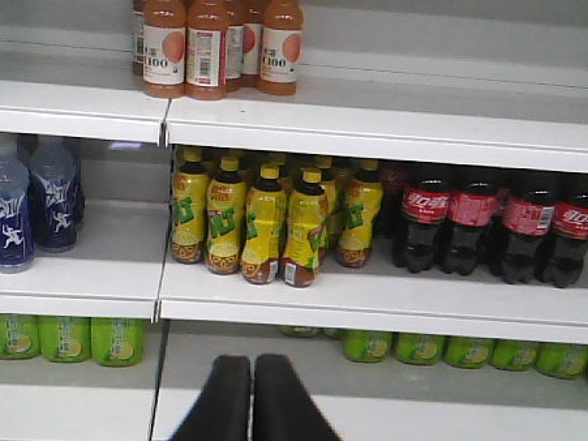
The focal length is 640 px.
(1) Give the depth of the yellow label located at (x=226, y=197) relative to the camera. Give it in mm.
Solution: 1053 millimetres
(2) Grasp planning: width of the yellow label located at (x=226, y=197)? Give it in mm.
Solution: 55 millimetres
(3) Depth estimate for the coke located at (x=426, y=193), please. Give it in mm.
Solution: 1117 millimetres
